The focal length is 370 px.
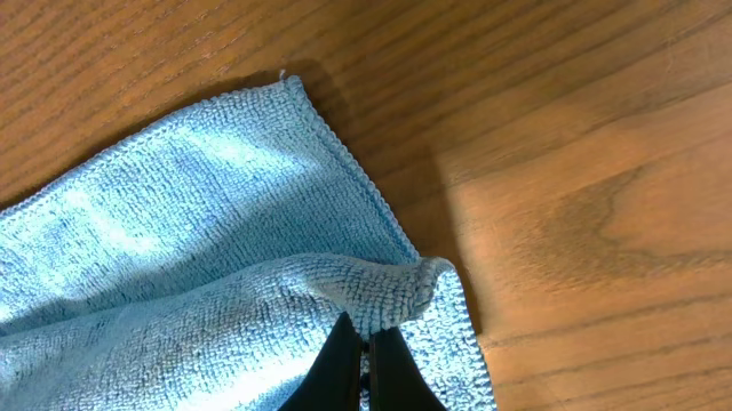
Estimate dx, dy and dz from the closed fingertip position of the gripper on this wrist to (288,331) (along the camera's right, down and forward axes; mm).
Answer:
(-23, 6, 23)

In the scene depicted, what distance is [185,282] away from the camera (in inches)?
5.48

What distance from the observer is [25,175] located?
0.432ft

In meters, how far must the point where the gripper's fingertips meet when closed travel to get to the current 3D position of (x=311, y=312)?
0.026

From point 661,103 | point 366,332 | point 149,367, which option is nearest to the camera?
point 366,332

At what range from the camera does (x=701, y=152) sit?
0.110 meters

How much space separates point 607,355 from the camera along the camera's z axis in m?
0.140

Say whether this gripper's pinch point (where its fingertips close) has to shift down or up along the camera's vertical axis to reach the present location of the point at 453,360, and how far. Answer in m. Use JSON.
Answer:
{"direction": "down", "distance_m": 0.018}

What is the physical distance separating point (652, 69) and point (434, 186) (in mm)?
69

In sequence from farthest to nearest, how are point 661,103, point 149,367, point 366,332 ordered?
point 149,367 → point 661,103 → point 366,332

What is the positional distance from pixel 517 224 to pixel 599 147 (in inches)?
1.32

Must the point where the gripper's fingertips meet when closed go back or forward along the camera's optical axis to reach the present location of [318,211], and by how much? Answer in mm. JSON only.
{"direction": "forward", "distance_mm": 29}

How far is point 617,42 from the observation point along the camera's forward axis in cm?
10.1

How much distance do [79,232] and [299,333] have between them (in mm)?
90

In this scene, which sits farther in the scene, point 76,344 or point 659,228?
point 76,344

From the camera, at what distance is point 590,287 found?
0.426 ft

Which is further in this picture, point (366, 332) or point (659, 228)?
point (659, 228)

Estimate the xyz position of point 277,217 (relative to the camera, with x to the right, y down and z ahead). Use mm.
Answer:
(-29, 5, 126)

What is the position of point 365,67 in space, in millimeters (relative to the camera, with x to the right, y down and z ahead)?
(1, -40, 109)

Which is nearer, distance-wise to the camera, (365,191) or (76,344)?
(365,191)

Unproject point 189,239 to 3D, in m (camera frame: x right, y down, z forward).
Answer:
(-0.061, 0.013, 0.131)

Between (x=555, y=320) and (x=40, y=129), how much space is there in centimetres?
19.3

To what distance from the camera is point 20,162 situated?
0.427ft

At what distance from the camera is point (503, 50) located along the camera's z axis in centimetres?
10.4

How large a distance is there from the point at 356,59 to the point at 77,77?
8.9 centimetres

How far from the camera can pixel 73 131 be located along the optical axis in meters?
0.124

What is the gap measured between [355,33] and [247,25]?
0.031 m
